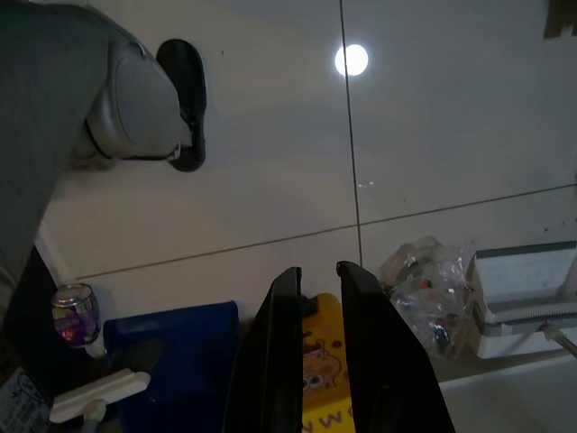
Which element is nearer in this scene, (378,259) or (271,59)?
(271,59)

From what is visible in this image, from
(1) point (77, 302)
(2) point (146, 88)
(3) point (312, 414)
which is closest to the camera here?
(2) point (146, 88)

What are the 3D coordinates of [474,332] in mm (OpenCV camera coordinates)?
(354, 228, 690)

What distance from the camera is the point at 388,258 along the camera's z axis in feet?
2.269

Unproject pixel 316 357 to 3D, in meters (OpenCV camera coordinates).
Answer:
(0.045, 0.228, 0.572)

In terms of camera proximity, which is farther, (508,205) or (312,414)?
(508,205)

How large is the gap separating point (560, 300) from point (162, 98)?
2.704ft

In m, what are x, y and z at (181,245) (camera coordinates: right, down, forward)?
(-0.189, 0.060, 0.649)

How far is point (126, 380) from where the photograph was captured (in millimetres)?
621

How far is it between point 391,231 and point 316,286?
0.175 m

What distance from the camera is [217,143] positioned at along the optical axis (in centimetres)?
59.9

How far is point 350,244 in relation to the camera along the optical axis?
0.679m

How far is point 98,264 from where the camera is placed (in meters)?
0.641

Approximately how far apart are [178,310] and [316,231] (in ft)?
0.991

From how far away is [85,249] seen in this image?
0.628 meters

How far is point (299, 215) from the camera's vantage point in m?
0.654

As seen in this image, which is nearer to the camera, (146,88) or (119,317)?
(146,88)

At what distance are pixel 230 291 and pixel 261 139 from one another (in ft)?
0.957

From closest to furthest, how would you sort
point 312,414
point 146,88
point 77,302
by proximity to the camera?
point 146,88 → point 312,414 → point 77,302

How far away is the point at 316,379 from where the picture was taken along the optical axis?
0.538 meters

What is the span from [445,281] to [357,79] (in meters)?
0.390

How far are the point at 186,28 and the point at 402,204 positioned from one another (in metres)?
0.456

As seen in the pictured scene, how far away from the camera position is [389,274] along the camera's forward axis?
0.691 metres
